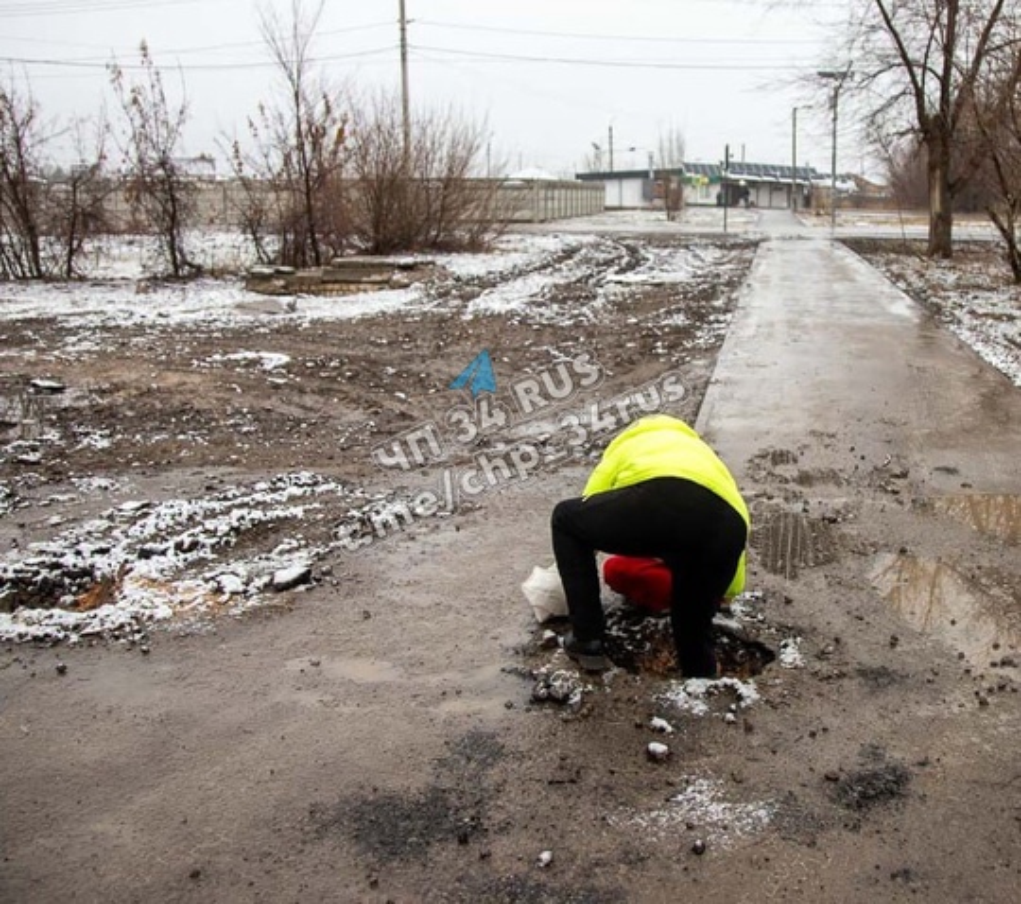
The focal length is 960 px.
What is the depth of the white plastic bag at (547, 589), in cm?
437.1
